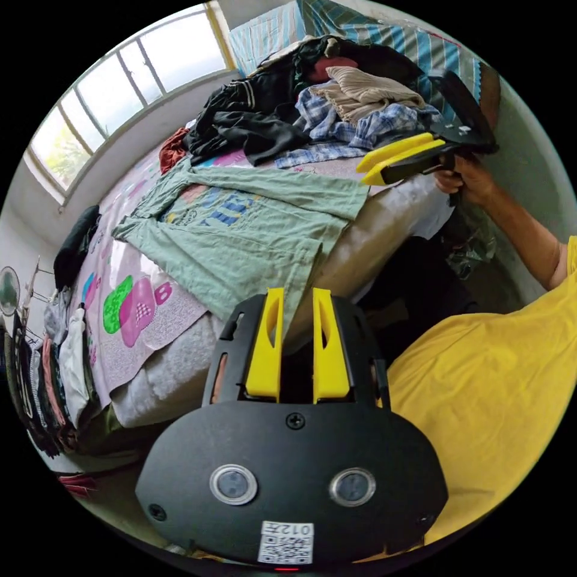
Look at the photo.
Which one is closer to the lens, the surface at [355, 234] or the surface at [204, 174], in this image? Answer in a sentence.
The surface at [355, 234] is in front.

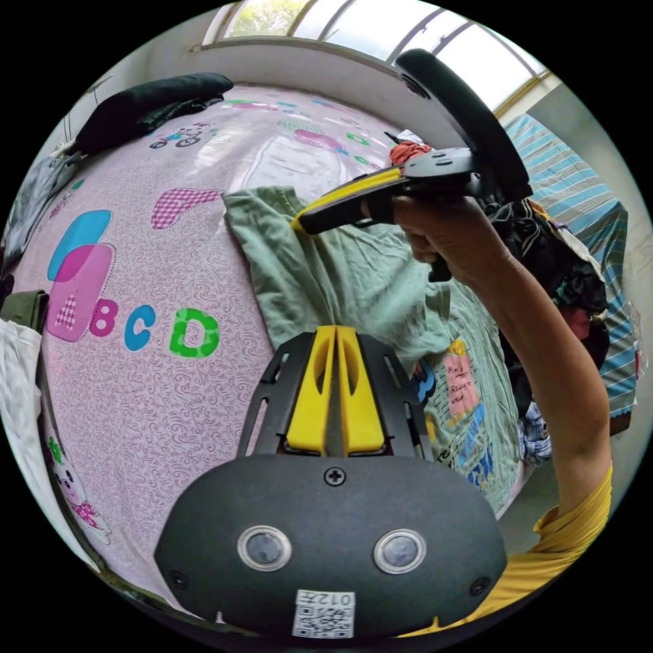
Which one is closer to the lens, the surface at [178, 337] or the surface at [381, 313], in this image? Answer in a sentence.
The surface at [178, 337] is in front.

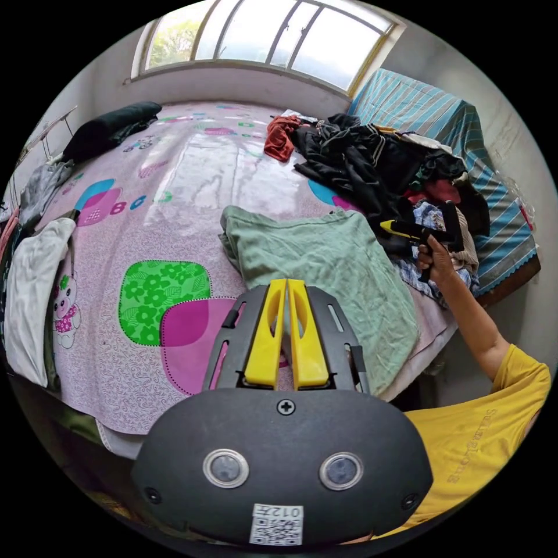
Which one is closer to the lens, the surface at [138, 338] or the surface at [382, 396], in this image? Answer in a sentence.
The surface at [138, 338] is in front.

